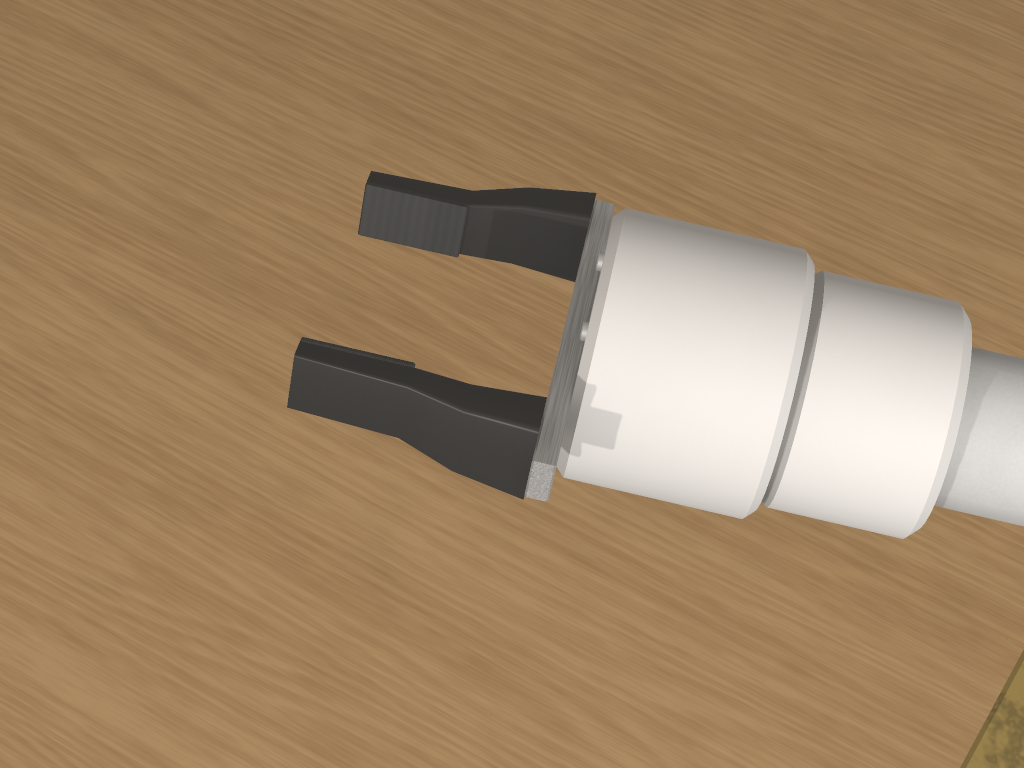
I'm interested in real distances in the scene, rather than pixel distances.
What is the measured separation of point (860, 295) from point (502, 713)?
48.92 inches

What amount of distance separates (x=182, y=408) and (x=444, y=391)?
1425mm

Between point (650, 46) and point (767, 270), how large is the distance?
5.530ft

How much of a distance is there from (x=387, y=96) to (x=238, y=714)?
68.6 centimetres

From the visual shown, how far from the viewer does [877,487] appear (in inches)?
21.73

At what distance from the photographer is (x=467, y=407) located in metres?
0.530

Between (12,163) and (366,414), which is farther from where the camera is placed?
(12,163)

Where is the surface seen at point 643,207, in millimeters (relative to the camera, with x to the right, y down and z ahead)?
(125, -168, 2083)

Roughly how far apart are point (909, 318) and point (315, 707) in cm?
126.6

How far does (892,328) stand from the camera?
1.811ft

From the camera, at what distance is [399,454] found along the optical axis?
6.265 feet

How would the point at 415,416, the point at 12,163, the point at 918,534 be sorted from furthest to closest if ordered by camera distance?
the point at 12,163, the point at 918,534, the point at 415,416

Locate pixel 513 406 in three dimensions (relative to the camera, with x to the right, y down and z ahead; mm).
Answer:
(0, 5, 532)

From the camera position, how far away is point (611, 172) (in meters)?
2.108

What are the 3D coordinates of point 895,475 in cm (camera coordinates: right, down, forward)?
(9.6, 2.3, 54.9)

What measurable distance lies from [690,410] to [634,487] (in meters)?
0.033

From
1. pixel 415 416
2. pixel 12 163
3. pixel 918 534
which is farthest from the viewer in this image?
pixel 12 163

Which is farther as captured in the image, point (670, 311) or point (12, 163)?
point (12, 163)

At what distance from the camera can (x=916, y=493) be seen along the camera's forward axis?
551 millimetres

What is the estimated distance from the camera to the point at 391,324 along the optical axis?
1993 millimetres

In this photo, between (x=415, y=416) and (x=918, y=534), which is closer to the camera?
(x=415, y=416)

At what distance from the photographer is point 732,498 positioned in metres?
0.559

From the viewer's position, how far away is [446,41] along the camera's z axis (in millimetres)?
2205
